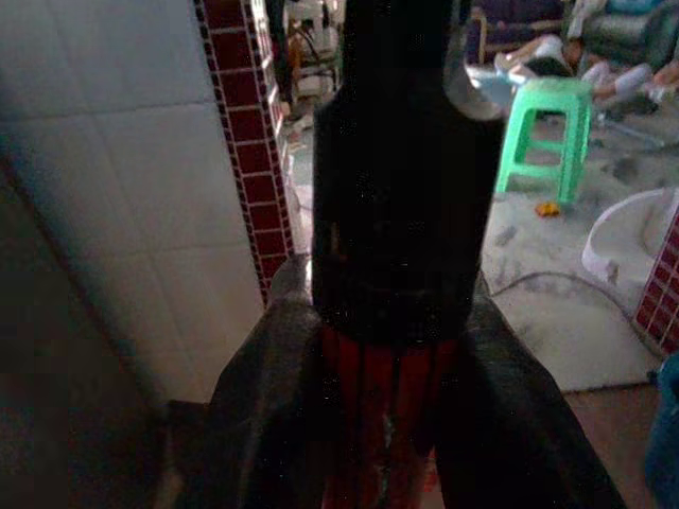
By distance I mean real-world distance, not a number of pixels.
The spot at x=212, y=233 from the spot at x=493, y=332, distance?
It's about 0.693 m.

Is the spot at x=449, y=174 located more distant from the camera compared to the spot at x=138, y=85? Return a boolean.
False

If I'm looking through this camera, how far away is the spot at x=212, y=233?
Estimated at 0.716 m.

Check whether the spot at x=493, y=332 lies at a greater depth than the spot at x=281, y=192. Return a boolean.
False

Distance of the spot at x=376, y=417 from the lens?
The depth is 0.066 m.

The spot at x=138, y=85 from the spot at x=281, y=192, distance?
Roughly 0.243 m in a straight line.

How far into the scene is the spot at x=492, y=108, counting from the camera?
Maybe 0.062 m.

